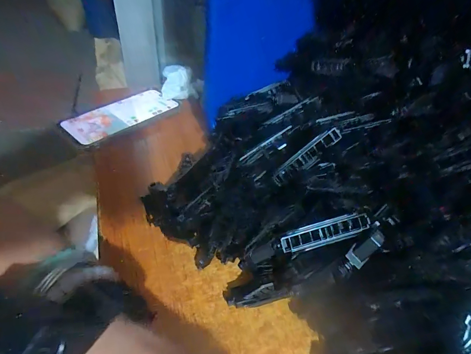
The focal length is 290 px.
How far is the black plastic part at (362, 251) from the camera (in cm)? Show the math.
Opposite edges: (380, 231), (349, 263)
True size across the line of sight: about 3.6 cm
Size in the image = sqrt((380 - 349)^2 + (263 - 231)^2) = 45 px
Distance from the camera = focal length * true size / size in the image = 290 * 3.6 / 45 = 23.2 cm
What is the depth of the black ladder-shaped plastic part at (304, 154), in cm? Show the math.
Opposite edges: (275, 183), (339, 130)
True size across the line of sight: about 7.9 cm
Size in the image = sqrt((339 - 275)^2 + (183 - 130)^2) = 83 px
Distance from the camera = focal length * true size / size in the image = 290 * 7.9 / 83 = 27.6 cm
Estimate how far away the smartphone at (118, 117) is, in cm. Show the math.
Opposite edges: (72, 137), (174, 100)
True size across the line of sight: about 16.1 cm
Size in the image = sqrt((174 - 72)^2 + (137 - 100)^2) = 109 px
Distance from the camera = focal length * true size / size in the image = 290 * 16.1 / 109 = 42.8 cm
